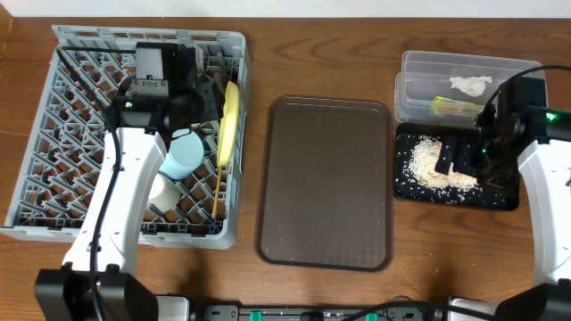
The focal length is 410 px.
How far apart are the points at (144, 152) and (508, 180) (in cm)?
56.9
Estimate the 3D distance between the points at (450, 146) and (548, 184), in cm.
24.5
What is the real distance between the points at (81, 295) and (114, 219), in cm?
10.4
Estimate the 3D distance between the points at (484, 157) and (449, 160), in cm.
7.2
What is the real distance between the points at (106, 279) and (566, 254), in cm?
46.7
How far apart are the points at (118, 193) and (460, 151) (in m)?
0.53
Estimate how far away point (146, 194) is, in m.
0.50
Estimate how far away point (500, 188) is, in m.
0.67
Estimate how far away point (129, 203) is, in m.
0.45
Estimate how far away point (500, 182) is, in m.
0.67
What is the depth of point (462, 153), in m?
0.68
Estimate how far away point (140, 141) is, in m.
0.49
